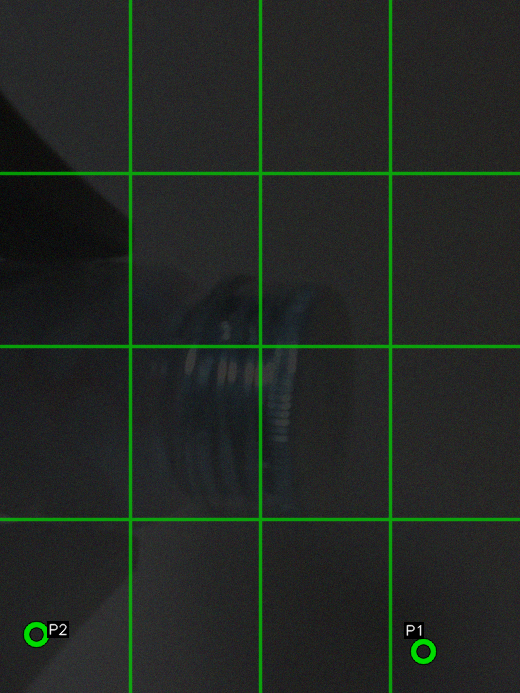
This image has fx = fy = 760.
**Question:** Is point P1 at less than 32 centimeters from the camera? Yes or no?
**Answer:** Yes.

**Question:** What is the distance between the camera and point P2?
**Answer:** Approx. 8.9 centimeters.

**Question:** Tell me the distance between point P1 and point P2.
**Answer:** Approx. 14.2 centimeters.

